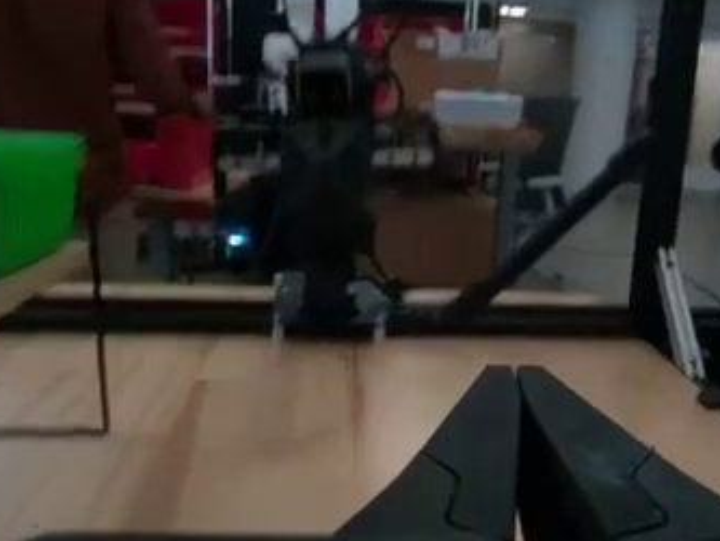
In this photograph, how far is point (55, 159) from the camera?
46.5 cm

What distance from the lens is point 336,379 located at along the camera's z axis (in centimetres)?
65.8

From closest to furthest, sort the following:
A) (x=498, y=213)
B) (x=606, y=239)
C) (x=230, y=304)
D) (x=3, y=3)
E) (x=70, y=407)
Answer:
(x=70, y=407)
(x=230, y=304)
(x=3, y=3)
(x=498, y=213)
(x=606, y=239)

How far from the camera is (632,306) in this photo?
794 mm

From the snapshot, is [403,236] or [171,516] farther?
[403,236]

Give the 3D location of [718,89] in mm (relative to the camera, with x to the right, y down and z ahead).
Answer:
(2457, -1244, 4515)

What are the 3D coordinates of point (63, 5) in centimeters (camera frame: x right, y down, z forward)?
(-61.3, -55.6, 157.3)

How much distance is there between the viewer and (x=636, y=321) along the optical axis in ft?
2.596

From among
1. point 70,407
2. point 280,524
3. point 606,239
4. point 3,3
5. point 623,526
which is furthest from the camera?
point 606,239

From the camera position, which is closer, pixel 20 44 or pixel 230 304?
pixel 230 304

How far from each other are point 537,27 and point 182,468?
15.428 feet

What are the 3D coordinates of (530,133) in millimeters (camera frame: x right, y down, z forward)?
(590, -472, 2358)

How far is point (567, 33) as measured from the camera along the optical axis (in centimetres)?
465.5

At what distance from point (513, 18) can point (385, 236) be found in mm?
2806

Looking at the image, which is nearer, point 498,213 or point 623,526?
point 623,526

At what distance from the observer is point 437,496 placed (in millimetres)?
65

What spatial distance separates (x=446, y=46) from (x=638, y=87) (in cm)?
258.4

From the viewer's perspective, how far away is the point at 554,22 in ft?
15.238

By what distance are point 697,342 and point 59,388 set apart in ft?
2.183

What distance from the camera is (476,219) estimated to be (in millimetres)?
2471

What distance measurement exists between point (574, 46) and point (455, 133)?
109.51 inches

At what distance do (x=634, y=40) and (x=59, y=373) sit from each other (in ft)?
15.801

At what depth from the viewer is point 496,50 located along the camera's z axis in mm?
2682
